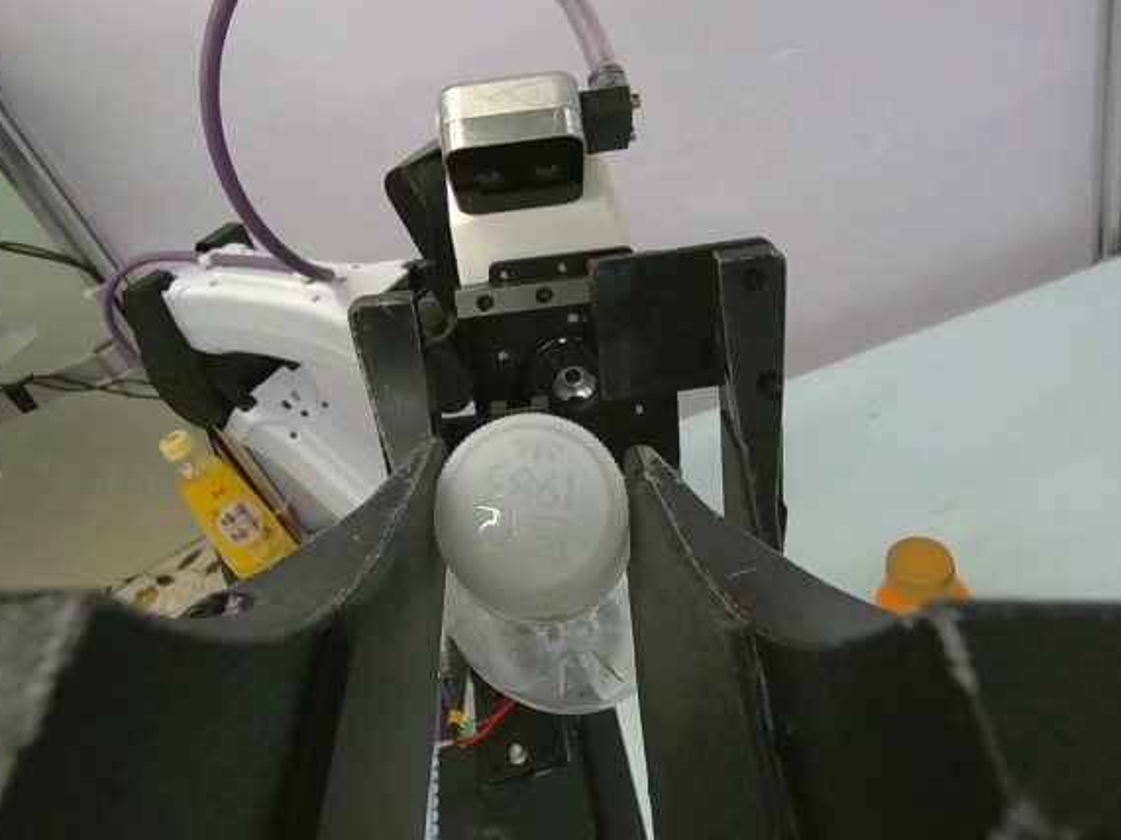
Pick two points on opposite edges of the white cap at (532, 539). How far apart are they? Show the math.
Physical size ≈ 3.4 cm
Opposite edges: (532, 415), (532, 621)
Apparent size = 621 - 415 = 206 px
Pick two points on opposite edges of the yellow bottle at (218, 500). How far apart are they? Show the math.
Physical size ≈ 5.4 cm
Opposite edges: (197, 516), (243, 483)
Apparent size = sqrt((243 - 197)^2 + (516 - 483)^2) = 57 px
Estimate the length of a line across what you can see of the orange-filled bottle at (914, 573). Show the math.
Physical size ≈ 4.4 cm
Opposite edges: (883, 582), (955, 563)
Apparent size = sqrt((955 - 883)^2 + (582 - 563)^2) = 74 px
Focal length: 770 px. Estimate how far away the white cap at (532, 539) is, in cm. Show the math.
Distance from the camera = focal length * physical size / apparent size = 770 * 3.4 / 206 = 12.7 cm
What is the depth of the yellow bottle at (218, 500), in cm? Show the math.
Distance from the camera = focal length * physical size / apparent size = 770 * 5.4 / 57 = 72.9 cm
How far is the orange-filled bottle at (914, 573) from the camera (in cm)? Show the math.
Distance from the camera = focal length * physical size / apparent size = 770 * 4.4 / 74 = 45.8 cm
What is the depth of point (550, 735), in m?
0.592
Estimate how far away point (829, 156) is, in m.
0.786
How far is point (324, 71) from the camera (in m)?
0.674
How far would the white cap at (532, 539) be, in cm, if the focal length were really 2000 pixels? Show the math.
Distance from the camera = focal length * physical size / apparent size = 2000 * 3.4 / 206 = 33.0 cm
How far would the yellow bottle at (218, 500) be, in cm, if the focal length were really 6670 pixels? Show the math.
Distance from the camera = focal length * physical size / apparent size = 6670 * 5.4 / 57 = 631.9 cm
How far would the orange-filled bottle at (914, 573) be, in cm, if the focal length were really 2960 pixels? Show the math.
Distance from the camera = focal length * physical size / apparent size = 2960 * 4.4 / 74 = 176.0 cm
